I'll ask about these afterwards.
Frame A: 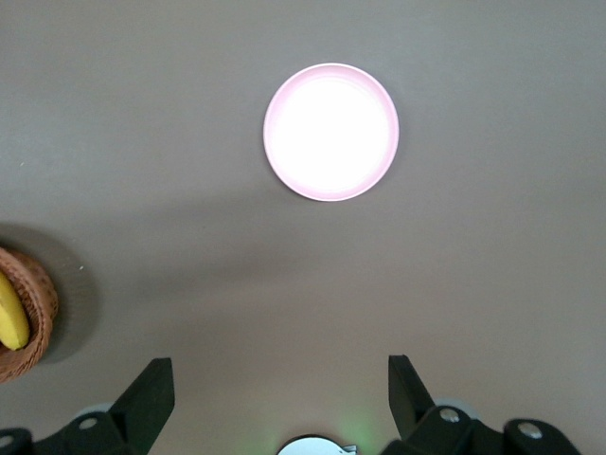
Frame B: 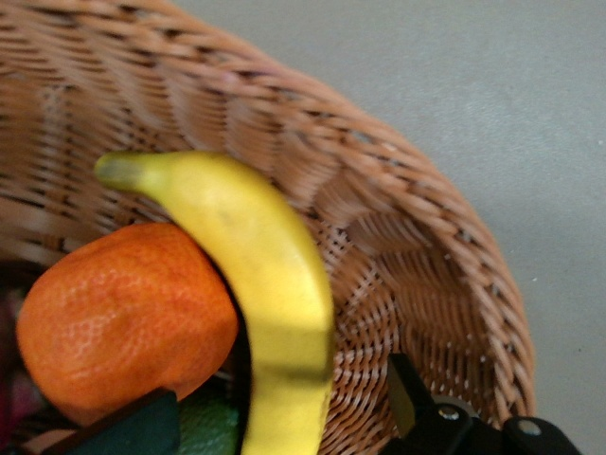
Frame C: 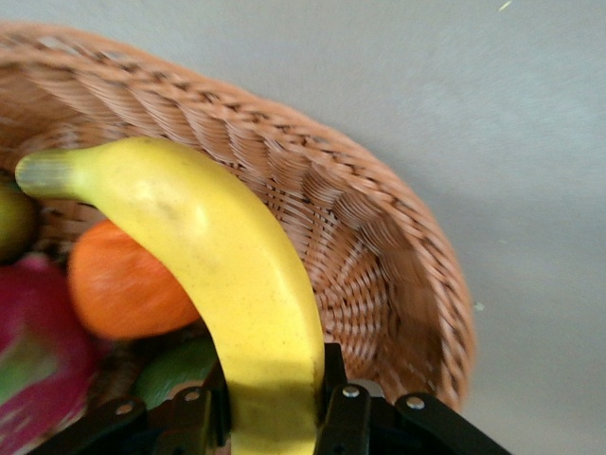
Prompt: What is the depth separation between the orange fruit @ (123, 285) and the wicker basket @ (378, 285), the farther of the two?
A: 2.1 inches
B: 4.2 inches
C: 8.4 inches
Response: A: 2.1 inches

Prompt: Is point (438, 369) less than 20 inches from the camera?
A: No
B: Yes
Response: B: Yes

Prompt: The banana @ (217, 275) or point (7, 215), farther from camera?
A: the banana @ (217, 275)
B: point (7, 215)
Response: B: point (7, 215)

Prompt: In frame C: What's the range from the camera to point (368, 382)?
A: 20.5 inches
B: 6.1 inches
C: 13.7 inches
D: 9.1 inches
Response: D: 9.1 inches

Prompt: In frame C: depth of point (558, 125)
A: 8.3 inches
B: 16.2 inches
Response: A: 8.3 inches

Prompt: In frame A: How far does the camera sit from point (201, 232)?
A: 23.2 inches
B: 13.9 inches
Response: A: 23.2 inches

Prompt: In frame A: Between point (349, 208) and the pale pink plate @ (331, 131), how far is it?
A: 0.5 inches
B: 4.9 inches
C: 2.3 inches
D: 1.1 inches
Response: B: 4.9 inches

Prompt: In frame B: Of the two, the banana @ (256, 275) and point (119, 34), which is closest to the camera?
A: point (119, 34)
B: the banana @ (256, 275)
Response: A: point (119, 34)

